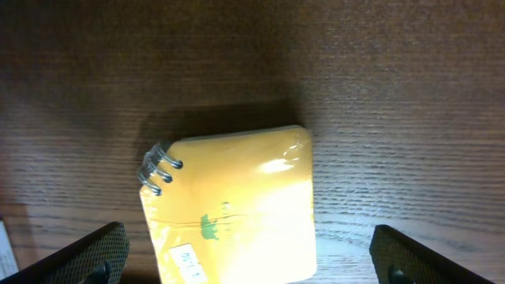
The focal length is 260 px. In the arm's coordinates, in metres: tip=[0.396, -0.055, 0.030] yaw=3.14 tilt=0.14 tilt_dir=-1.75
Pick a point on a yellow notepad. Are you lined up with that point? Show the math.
Yellow notepad: pixel (236, 206)
Where the gripper would land: (249, 209)
Error right in the image ≈ -0.005 m
Error up in the image ≈ 0.001 m
Image right, in the arm's axes = (cos(yaw), sin(yaw)) = (cos(3.14), sin(3.14)) = (-1.000, 0.002)
Image up, in the arm's axes = (-sin(yaw), cos(yaw)) = (-0.002, -1.000)
Move = error right × image right + error up × image up = -0.005 × (-1.000, 0.002) + 0.001 × (-0.002, -1.000) = (0.005, -0.001) m
Target = tip + move = (0.396, -0.055) + (0.005, -0.001) = (0.401, -0.056) m
Distance to move = √(0.005² + (-0.001)²) = 0.005 m
Lined up (within 0.02 m)? 0.005 < 0.02, so yes
